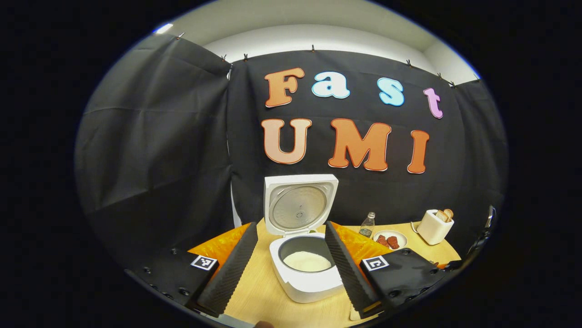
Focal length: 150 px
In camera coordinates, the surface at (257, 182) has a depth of 97.6 cm.
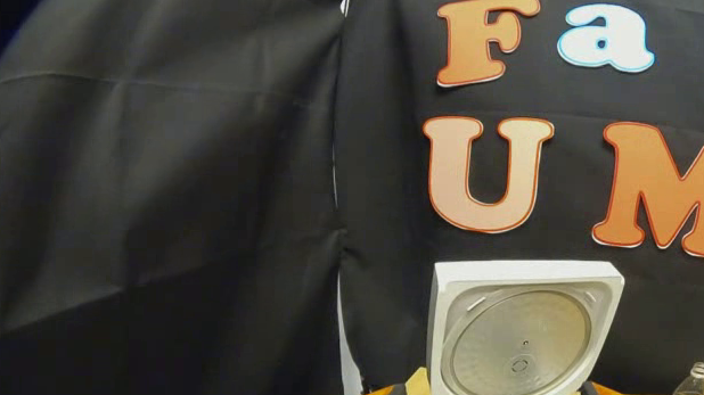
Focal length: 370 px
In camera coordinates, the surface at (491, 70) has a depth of 77.4 cm.
